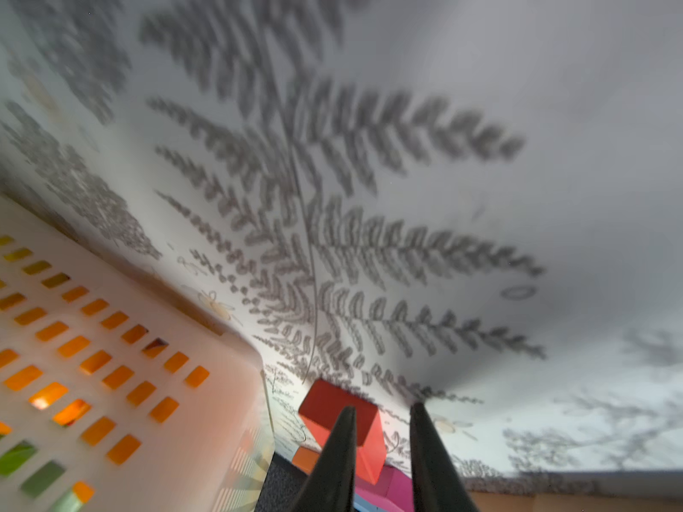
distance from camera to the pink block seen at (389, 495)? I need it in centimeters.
16 cm

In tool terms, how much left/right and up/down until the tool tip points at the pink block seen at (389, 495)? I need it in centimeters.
Right 0 cm / down 10 cm

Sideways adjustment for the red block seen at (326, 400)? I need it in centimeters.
Left 2 cm

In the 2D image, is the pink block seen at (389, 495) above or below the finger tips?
Below

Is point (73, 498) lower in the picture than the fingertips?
Yes

